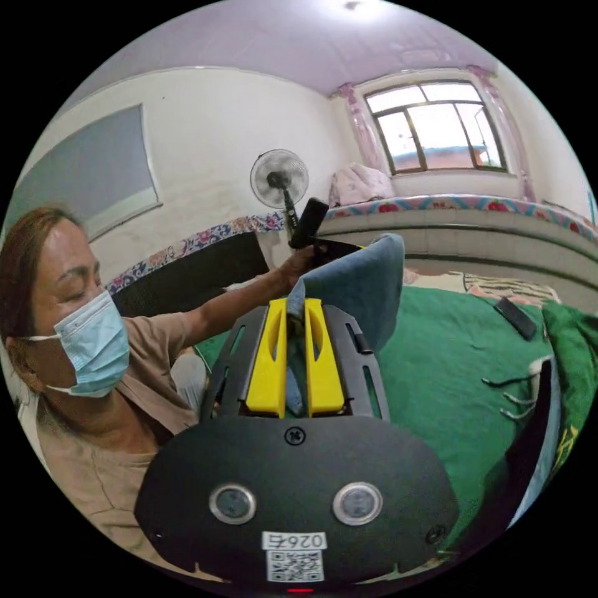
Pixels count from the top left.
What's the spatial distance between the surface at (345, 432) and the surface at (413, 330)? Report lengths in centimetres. 60.2 centimetres
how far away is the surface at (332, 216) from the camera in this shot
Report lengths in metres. 1.592 metres
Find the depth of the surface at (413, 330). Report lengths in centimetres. 51.3 centimetres
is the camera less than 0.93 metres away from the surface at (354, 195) no
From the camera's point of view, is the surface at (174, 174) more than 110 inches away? no
